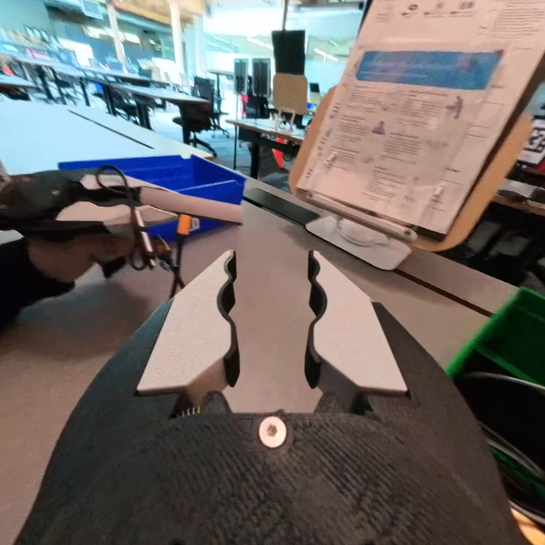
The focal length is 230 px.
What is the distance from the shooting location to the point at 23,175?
0.544m

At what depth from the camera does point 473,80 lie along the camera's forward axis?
35.5cm

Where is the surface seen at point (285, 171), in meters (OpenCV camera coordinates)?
(0.203, -1.625, 3.682)

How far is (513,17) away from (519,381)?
1.696 ft

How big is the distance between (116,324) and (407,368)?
328mm

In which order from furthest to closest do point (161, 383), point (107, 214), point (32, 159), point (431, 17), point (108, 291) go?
point (32, 159) → point (431, 17) → point (108, 291) → point (107, 214) → point (161, 383)

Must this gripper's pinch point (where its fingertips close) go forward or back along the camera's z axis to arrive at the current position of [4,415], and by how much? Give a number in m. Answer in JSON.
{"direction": "forward", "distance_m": 0.050}

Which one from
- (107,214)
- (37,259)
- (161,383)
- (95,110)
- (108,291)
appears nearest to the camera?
(161,383)

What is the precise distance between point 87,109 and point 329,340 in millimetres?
1979

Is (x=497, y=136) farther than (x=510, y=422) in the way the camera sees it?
Yes

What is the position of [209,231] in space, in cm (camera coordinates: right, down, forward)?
(-13.7, -8.9, 50.1)

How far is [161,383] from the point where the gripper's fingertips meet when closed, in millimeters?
105

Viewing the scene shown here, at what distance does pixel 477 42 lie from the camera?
1.167 feet

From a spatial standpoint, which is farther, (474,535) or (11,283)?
(11,283)

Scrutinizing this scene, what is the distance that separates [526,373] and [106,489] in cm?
47.4

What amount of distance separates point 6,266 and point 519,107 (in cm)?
67.8

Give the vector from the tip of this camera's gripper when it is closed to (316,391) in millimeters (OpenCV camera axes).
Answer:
(49, 148, 105)

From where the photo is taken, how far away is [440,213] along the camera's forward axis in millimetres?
375

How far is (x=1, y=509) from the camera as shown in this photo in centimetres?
16.1

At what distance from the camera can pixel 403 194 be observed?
398mm

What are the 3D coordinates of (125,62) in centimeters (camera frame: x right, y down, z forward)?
(-314.2, -446.6, 487.2)

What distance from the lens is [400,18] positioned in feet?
1.330

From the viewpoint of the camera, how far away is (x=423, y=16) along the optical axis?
1.283ft

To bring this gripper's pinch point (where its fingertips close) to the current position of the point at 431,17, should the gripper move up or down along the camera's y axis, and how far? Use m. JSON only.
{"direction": "up", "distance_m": 0.416}

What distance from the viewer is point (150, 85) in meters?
3.561

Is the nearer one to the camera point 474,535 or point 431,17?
point 474,535

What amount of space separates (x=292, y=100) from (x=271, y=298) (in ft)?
6.514
